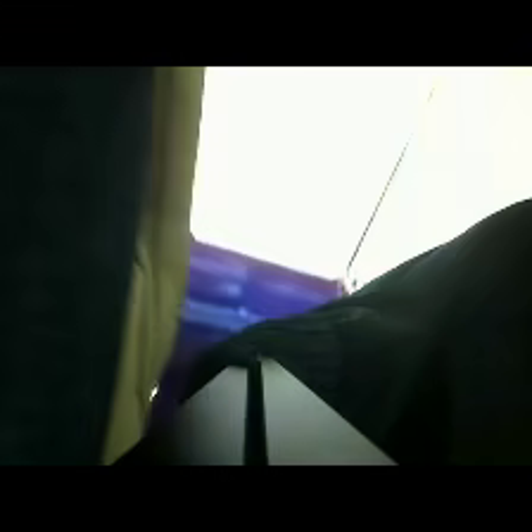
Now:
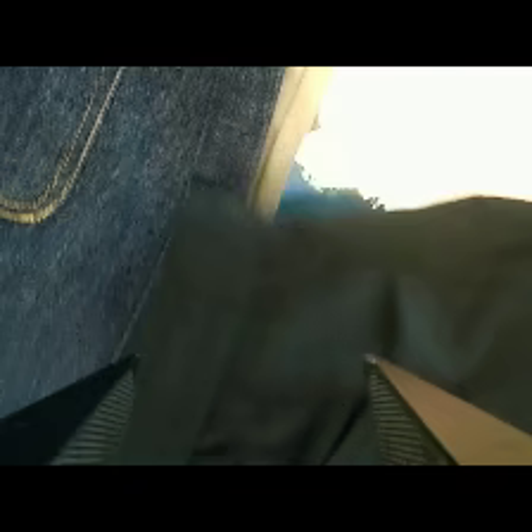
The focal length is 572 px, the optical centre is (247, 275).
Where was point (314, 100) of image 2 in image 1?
out of view
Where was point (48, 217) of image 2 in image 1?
out of view
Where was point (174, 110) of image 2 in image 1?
out of view
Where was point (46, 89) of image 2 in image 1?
out of view
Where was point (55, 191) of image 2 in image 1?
out of view
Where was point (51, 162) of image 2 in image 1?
out of view
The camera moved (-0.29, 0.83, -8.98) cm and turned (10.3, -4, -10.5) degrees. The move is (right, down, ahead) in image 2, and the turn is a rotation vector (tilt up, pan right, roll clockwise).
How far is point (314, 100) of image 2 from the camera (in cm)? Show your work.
Match in image 1: out of view, so can't triangulate
Estimated depth ≈ 28.4 cm
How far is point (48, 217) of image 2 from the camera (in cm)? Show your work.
Match in image 1: out of view, so can't triangulate
Estimated depth ≈ 25.1 cm
